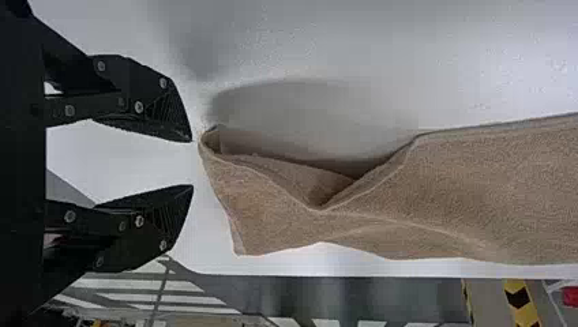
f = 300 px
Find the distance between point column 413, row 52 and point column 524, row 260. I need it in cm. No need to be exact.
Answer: About 29 centimetres.
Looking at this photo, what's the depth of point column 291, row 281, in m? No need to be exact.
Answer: About 3.68 metres.
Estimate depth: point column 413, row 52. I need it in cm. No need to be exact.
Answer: About 17 centimetres.
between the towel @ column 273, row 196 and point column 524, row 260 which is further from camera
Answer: Point column 524, row 260.
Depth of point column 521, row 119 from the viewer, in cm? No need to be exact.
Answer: About 21 centimetres.
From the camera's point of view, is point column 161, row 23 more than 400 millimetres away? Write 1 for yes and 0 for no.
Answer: 0
